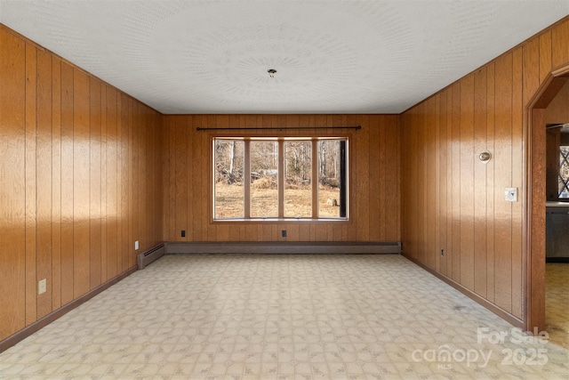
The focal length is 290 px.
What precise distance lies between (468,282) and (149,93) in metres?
4.59

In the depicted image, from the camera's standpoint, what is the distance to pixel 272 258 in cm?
479

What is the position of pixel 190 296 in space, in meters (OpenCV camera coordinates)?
(-1.04, 1.18, 3.15)

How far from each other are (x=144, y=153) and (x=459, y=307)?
15.1 feet

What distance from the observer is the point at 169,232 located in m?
5.14

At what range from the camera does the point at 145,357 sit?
2053mm

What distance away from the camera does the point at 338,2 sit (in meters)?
1.90

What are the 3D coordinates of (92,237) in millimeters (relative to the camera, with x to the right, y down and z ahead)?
(-2150, 526, 3186)

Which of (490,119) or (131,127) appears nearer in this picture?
(490,119)

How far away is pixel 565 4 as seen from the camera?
190 centimetres

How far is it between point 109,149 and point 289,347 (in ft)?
10.1

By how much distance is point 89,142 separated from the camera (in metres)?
3.15

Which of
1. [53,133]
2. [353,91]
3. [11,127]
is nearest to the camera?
[11,127]

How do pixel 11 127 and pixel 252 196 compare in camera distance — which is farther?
pixel 252 196

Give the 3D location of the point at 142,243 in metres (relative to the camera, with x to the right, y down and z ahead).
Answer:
(-2.17, 0.82, 4.38)

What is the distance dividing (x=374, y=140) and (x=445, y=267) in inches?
96.3

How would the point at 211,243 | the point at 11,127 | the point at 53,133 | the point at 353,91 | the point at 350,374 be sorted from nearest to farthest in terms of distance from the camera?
the point at 350,374, the point at 11,127, the point at 53,133, the point at 353,91, the point at 211,243

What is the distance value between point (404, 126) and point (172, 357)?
4.65m

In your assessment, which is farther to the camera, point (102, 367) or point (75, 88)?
point (75, 88)

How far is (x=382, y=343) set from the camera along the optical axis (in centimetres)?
223

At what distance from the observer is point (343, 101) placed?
431 centimetres

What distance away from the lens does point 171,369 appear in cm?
191

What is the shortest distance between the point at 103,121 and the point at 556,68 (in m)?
4.38
